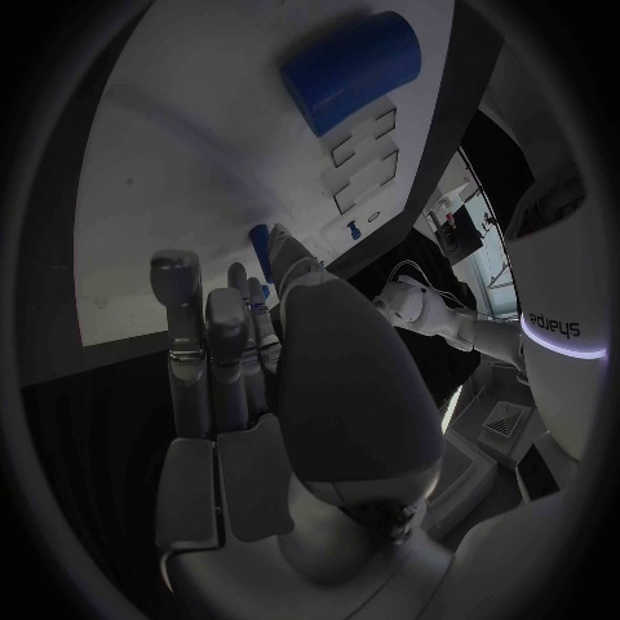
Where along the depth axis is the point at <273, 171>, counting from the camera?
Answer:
~10.1 cm
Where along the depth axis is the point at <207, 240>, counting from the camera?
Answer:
~10.6 cm
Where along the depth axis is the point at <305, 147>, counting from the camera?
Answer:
~9.7 cm
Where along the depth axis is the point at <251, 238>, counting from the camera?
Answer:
~12.9 cm
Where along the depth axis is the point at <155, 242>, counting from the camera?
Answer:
~7.6 cm
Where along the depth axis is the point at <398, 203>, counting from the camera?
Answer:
~25.7 cm
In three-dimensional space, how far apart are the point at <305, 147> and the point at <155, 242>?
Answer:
~10.4 cm
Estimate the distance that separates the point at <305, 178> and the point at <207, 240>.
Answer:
~8.3 cm
